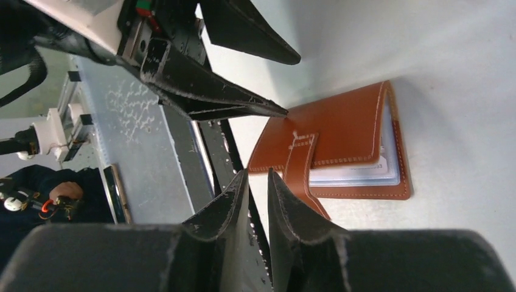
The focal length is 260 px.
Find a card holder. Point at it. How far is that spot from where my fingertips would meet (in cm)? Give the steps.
Where the fingertips would meet: at (257, 175), depth ≈ 14.9 cm
Card holder: at (327, 136), depth ≈ 17.5 cm
Forward = object depth - fingertip depth = 17.5 - 14.9 = 2.6 cm
Right of the fingertips ≈ 4.6 cm
Down from the fingertips ≈ -2.3 cm
Total distance = sqrt(forward^2 + right^2 + down^2) = sqrt(2.6^2 + 4.6^2 + (-2.3)^2) = 5.8 cm
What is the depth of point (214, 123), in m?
0.328
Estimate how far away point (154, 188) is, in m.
0.484
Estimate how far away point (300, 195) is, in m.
0.167
